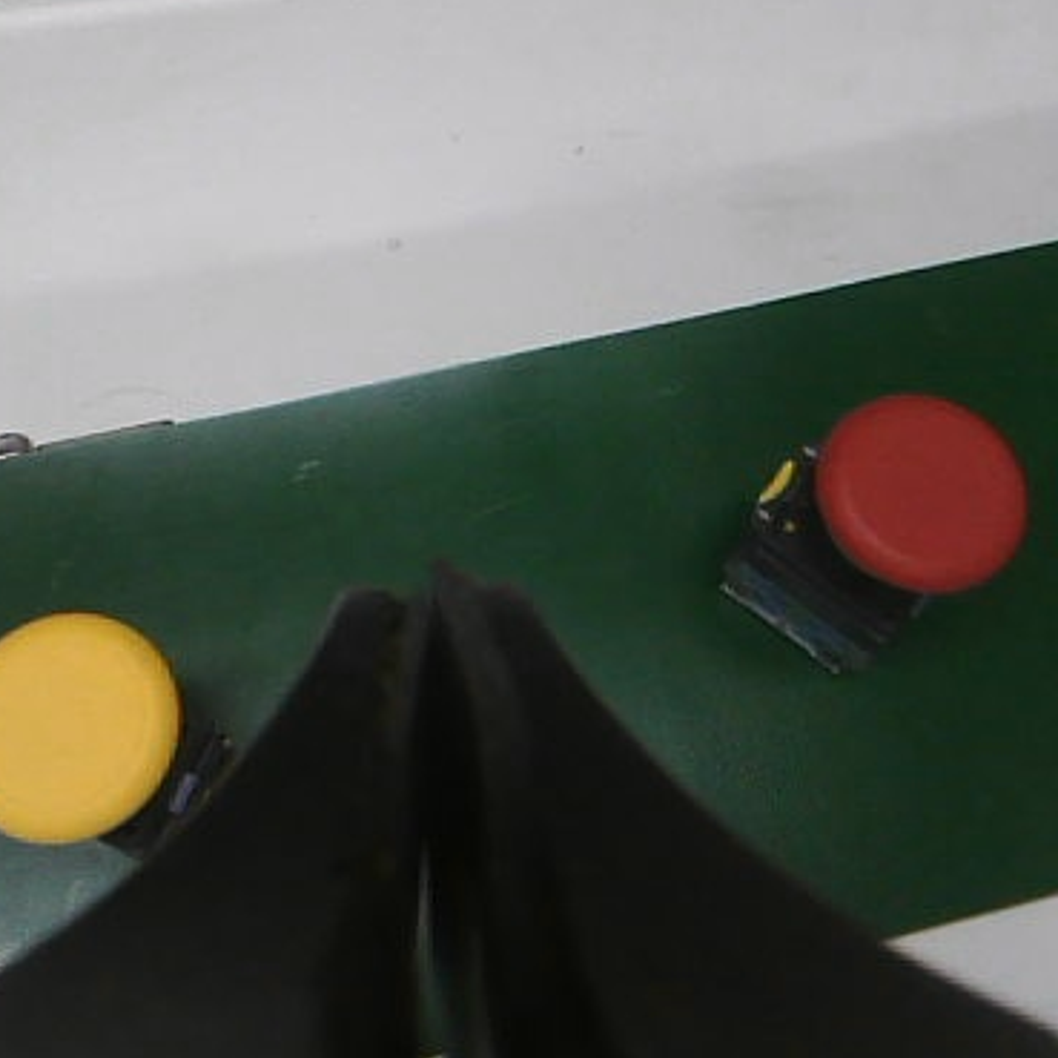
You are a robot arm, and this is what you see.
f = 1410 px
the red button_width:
4.0cm
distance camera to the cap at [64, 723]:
26.0cm
